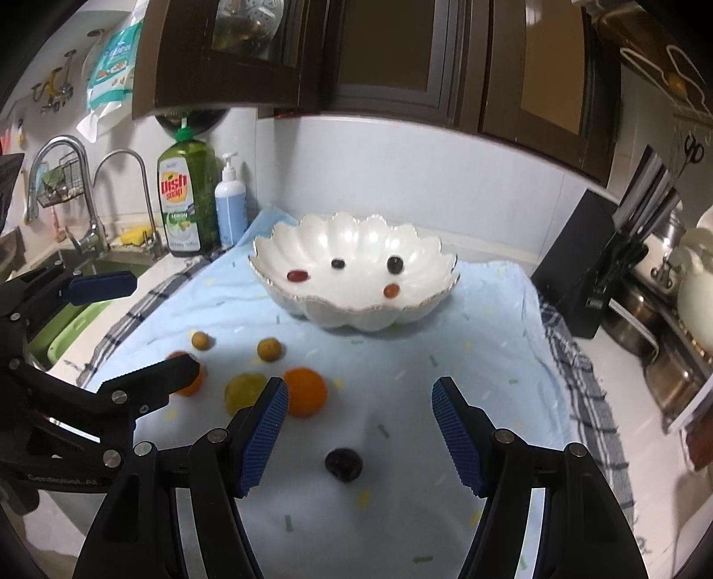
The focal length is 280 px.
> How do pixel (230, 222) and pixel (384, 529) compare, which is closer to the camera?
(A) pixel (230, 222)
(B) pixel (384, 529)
(B) pixel (384, 529)
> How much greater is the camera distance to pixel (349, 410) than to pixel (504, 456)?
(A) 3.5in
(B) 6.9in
(B) 6.9in
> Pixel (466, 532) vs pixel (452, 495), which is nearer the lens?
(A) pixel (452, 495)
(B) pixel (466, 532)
(B) pixel (466, 532)
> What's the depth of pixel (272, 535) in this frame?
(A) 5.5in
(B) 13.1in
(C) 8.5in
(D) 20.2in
(A) 5.5in
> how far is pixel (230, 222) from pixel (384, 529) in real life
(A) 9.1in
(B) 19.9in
(B) 19.9in
